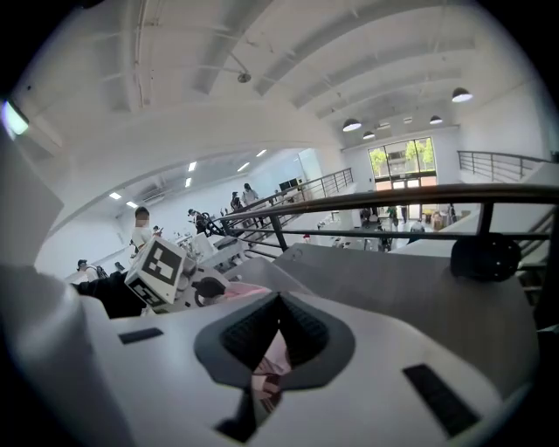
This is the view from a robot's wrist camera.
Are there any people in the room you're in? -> Yes, several people.
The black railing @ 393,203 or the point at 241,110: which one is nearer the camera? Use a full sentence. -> Depth-wise, of the black railing @ 393,203 and the point at 241,110, the nearer is the black railing @ 393,203.
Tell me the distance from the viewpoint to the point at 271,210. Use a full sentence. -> The estimated depth of the point at 271,210 from the camera is 1.12 meters.
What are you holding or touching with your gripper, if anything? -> Possibly something pink and white; it's unclear.
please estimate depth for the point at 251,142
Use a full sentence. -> The distance from the camera to the point at 251,142 is 2.57 meters.
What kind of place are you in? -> You're in a large, bright indoor space with white walls and a high, arched white ceiling.
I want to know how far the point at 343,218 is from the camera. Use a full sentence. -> In this image, the depth of the point at 343,218 is roughly 6.79 meters.
